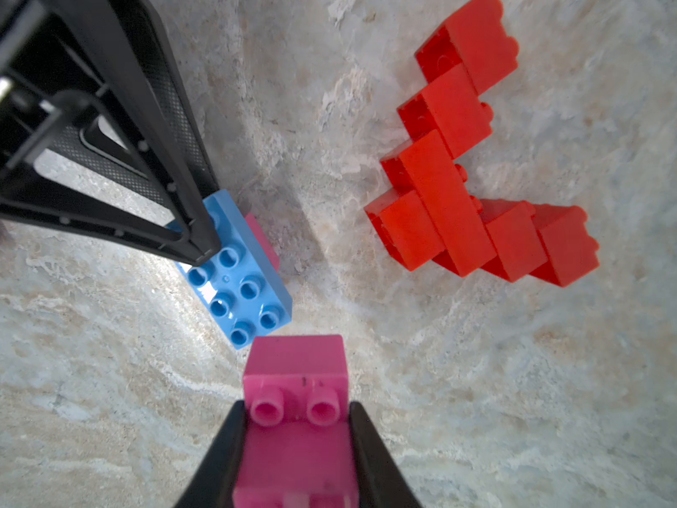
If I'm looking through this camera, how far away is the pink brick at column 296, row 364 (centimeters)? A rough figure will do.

Roughly 9cm.

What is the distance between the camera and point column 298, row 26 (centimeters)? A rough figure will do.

Roughly 14cm.

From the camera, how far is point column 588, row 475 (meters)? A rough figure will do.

Roughly 0.23m.

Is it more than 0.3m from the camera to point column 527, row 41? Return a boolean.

False

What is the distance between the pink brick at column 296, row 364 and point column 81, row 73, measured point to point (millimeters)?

Roughly 90mm.

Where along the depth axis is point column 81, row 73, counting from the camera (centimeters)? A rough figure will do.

Roughly 6cm.

